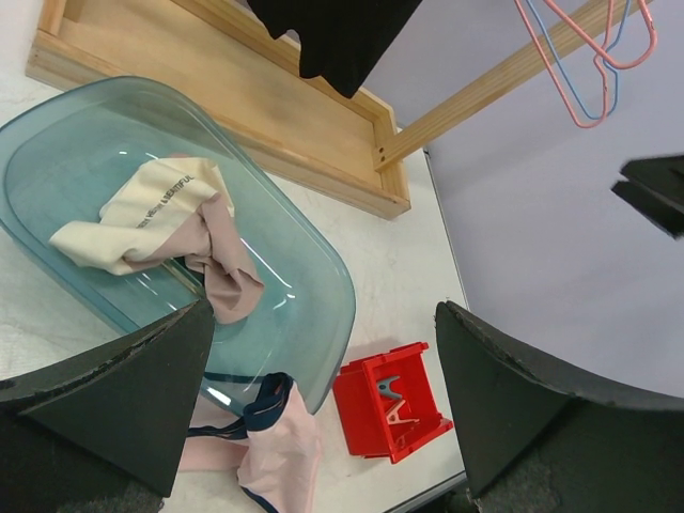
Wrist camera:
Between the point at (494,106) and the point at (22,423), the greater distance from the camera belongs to the point at (494,106).
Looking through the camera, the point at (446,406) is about 71.5 cm away.
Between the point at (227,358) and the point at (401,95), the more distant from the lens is the point at (401,95).
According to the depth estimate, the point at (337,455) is 52.2 cm from the camera.
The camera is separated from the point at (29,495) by 6.6 cm.
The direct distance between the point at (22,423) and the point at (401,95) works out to 93.0 cm.
